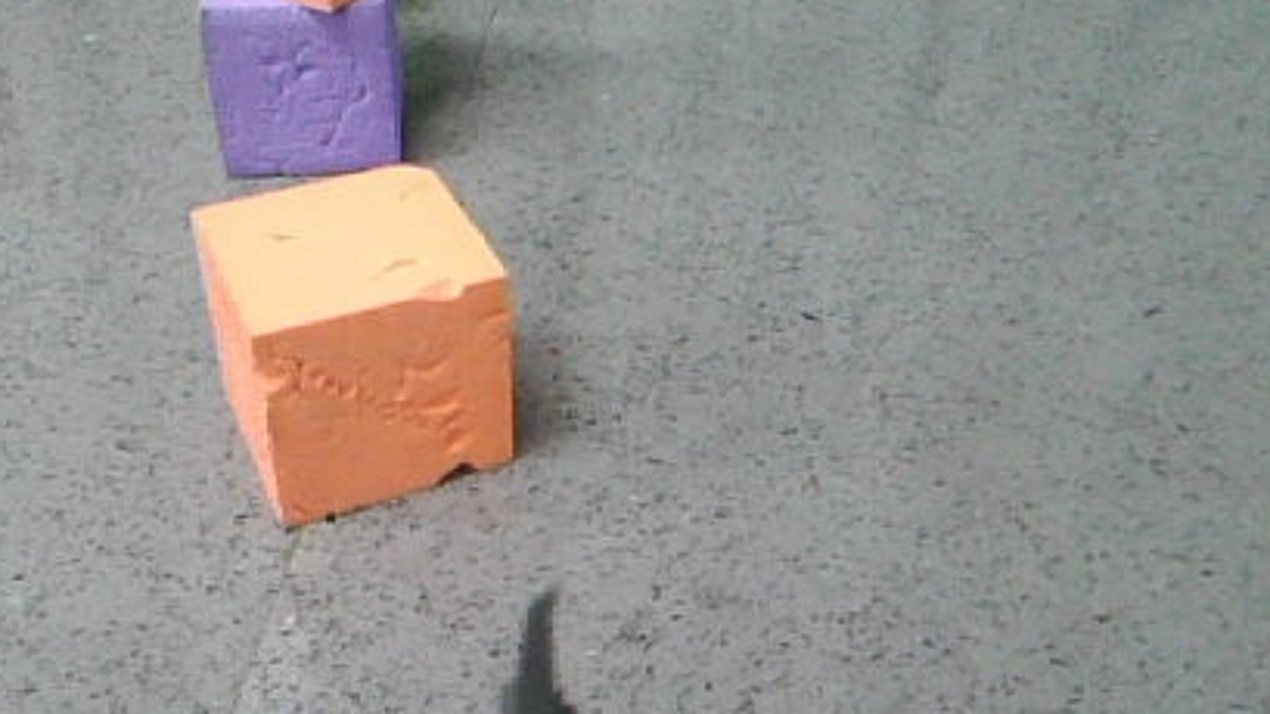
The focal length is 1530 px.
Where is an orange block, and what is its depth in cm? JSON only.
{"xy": [358, 287], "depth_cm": 35.2}
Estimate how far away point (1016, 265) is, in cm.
45.1
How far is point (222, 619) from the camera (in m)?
0.355
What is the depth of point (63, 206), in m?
0.502
